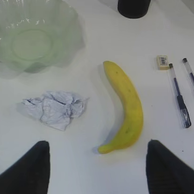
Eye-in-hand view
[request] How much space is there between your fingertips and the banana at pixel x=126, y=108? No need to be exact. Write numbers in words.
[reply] Thirty-one centimetres.
